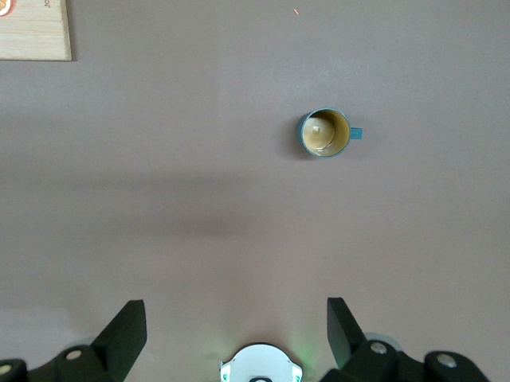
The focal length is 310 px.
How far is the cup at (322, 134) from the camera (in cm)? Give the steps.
True size ≈ 10.0 cm
Edge pixels: (304, 147), (346, 117)
Apparent size = √((346 − 304)² + (147 − 117)²) = 52 px
Depth = focal length × true size / apparent size = 310 × 10.0 / 52 = 59.6 cm
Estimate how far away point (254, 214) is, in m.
0.638
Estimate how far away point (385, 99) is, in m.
0.581
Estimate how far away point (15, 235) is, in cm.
65.8
